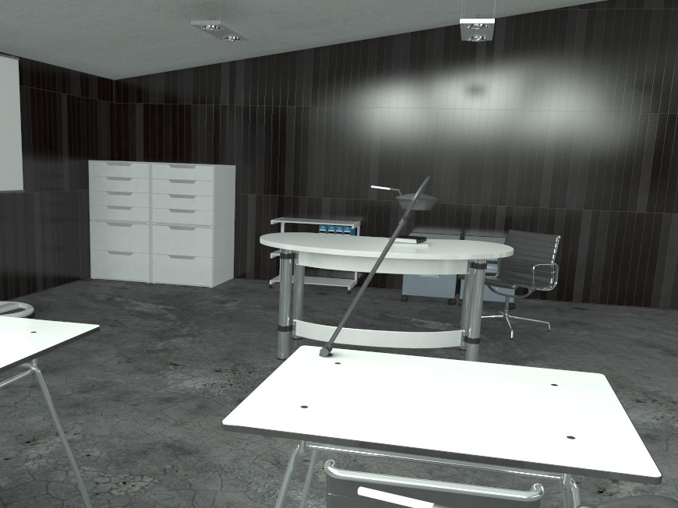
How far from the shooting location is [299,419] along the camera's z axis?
60.7 inches

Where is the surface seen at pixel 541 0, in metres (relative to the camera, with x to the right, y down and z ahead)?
(1.70, -2.14, 5.92)

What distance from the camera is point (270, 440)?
3047 mm

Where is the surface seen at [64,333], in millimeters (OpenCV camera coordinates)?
(-882, 254, 2195)

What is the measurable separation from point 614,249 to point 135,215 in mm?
4521

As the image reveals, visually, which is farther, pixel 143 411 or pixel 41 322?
pixel 143 411

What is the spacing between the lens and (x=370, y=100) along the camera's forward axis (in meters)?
6.68

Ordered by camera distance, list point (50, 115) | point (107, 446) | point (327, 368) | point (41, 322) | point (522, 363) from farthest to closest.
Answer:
point (50, 115)
point (522, 363)
point (107, 446)
point (41, 322)
point (327, 368)

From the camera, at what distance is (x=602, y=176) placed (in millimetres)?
6362

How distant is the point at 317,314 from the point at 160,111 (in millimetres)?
2950

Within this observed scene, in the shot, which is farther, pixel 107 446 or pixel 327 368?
pixel 107 446

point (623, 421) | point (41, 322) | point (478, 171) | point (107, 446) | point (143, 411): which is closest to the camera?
point (623, 421)

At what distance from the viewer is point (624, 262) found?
6427mm

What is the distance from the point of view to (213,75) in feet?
22.8

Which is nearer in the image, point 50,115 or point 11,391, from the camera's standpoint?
point 11,391

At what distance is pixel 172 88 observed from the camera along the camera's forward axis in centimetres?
704

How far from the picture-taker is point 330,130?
678 cm

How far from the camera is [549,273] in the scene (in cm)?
526

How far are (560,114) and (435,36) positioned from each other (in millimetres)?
1365

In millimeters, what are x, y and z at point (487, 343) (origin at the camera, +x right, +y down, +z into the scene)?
(1052, 633, 4911)

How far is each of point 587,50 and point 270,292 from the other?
361cm

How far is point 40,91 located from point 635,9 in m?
5.23

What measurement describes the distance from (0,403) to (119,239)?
350 centimetres
